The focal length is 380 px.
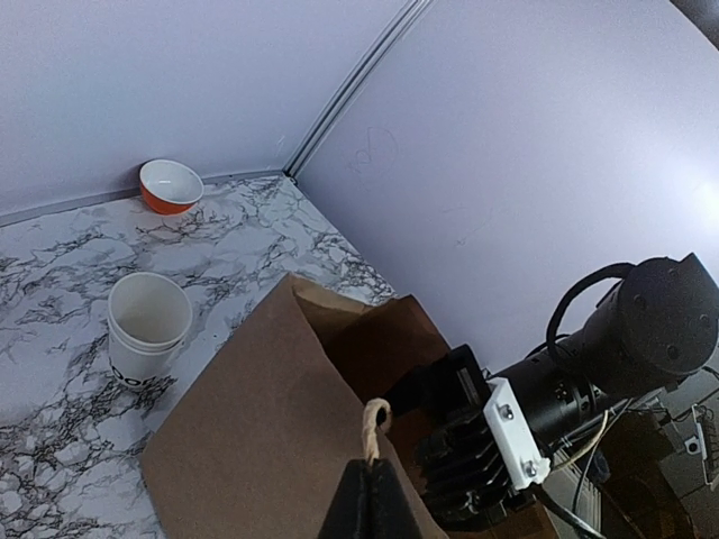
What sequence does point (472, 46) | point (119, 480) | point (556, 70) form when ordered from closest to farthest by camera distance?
point (119, 480) < point (556, 70) < point (472, 46)

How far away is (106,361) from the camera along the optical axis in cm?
37.5

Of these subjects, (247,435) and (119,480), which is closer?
(247,435)

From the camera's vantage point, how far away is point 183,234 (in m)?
0.590

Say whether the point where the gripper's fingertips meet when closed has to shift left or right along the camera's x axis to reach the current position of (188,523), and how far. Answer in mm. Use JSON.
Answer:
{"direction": "left", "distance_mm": 153}

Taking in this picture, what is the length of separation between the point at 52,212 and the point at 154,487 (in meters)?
0.428

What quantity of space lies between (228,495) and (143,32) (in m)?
0.538

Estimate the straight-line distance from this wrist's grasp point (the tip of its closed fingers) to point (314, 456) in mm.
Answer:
103

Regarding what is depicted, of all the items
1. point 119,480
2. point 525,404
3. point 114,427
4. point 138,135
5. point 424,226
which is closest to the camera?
point 525,404

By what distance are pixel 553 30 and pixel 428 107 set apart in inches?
13.24

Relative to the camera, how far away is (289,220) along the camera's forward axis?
811 millimetres

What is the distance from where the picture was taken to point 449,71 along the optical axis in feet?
2.453

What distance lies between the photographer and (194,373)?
1.467 ft

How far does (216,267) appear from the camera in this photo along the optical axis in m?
0.590

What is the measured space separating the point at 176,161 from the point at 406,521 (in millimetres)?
725

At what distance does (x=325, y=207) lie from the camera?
39.04 inches

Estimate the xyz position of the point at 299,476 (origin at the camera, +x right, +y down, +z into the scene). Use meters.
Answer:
(-0.036, 0.109, 0.186)

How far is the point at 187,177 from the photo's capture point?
2.021 ft

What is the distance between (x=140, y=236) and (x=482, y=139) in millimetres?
693

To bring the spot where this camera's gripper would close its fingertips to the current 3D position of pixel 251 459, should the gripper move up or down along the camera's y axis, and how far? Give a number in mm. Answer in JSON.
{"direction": "down", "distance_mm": 58}

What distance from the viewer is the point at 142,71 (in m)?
0.422

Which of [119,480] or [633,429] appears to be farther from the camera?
[633,429]

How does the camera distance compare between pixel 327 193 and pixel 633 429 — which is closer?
pixel 327 193

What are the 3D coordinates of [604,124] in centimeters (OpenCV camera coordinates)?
(48.9, -31.3, 63.0)

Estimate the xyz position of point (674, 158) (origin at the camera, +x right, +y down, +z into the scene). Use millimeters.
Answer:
(632, -242, 575)

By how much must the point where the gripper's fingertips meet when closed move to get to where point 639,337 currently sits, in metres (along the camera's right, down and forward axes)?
(0.120, -0.026, 0.044)

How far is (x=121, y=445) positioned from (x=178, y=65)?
1.709 ft
